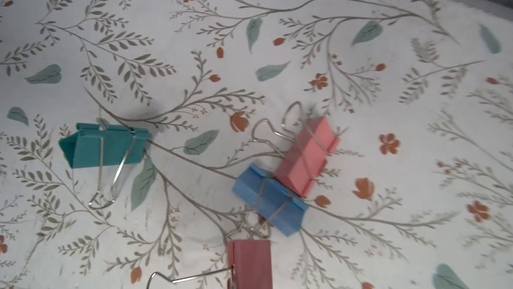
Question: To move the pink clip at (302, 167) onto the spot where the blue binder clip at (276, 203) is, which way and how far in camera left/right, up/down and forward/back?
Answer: left: 18 millimeters / down: 24 millimeters / forward: 0 millimeters

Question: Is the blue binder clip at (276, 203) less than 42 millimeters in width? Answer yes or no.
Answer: yes

